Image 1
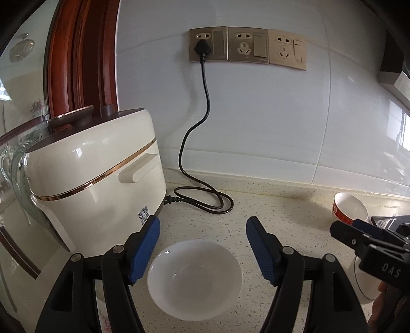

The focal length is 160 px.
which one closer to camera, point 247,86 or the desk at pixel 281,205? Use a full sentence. Of point 247,86 and the desk at pixel 281,205, the one in front from the camera's view is point 247,86.
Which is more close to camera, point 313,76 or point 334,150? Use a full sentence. Between point 334,150 and point 313,76, the nearer to the camera turns out to be point 313,76.
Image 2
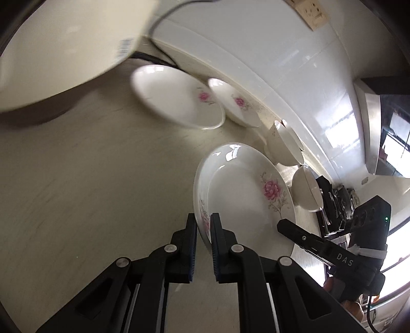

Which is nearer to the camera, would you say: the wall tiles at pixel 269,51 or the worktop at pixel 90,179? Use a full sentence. Of the wall tiles at pixel 269,51 and the worktop at pixel 90,179, the camera is closer to the worktop.
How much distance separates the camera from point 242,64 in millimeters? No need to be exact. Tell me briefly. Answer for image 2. The distance from the camera to point 242,64 is 320 mm.
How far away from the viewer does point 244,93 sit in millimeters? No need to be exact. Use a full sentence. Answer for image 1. As far as I can tell, point 244,93 is 299 mm from the camera.
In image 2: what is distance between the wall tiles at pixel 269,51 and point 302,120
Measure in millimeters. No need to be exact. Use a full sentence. As the crow flies, the wall tiles at pixel 269,51 to point 302,120 is 299 mm.
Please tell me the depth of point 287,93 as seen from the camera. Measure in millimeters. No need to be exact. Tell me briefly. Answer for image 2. The scene depth at point 287,93 is 388 mm.
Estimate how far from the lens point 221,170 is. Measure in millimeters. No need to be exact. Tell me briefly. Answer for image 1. The camera is separated from point 221,170 by 405 mm.
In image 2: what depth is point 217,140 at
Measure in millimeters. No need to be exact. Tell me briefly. Point 217,140 appears at a camera distance of 267 mm.
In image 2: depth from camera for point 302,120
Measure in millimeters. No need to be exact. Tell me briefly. Point 302,120 sits 474 mm from the camera.
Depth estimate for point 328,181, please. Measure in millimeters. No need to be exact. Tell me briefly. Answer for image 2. Point 328,181 lies at roughly 449 mm from the camera.
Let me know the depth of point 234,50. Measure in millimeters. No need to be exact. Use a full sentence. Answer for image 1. The estimated depth of point 234,50 from the camera is 250 mm.
